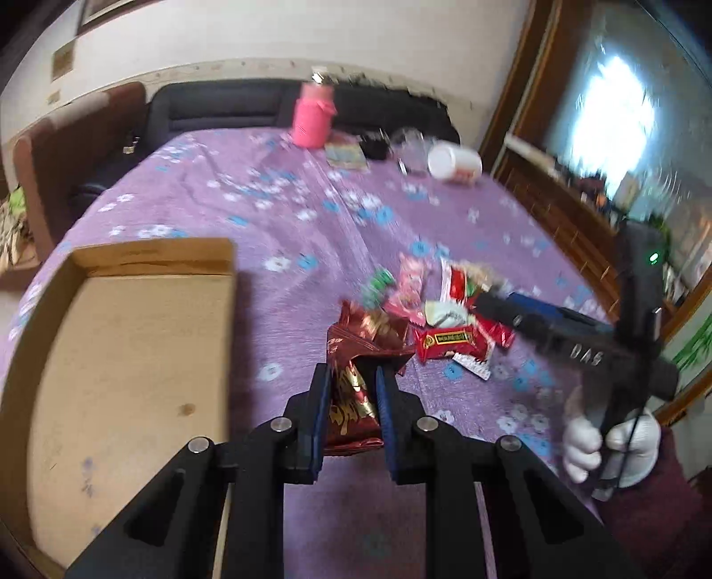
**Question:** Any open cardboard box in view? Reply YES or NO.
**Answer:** YES

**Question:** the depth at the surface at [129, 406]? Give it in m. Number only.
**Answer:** 0.135

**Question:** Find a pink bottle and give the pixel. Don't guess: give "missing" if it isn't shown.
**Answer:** [312, 116]

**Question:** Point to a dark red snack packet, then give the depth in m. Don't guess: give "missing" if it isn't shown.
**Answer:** [352, 401], 0.106 m

